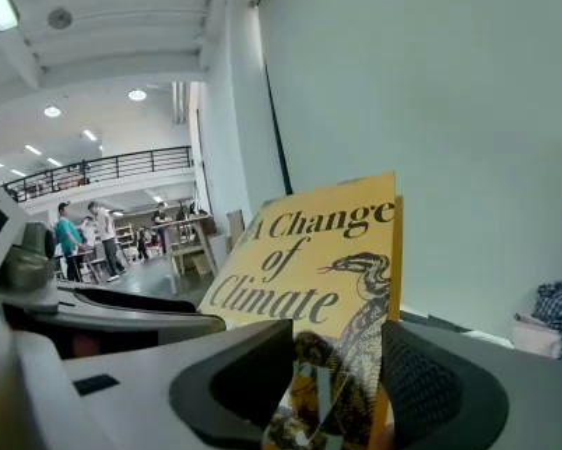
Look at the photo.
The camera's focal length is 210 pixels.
Between the spot at 160,105 and the spot at 333,76, which is at greater depth? Reply in plain English. the spot at 160,105
Looking at this photo, is the spot at 354,232 farther from the camera than the spot at 215,176? No.
Depth reading at the spot at 355,52? Reply in plain English. It's about 58 cm away.
how far away is the spot at 333,76 from the spot at 354,232
Reply in plain English. Close to 85 cm.
What's the camera's distance to the spot at 383,302? Reply in plain English. About 10 cm from the camera.
How far is the spot at 215,176 to the spot at 160,105? Reply in plain English. approx 632 cm
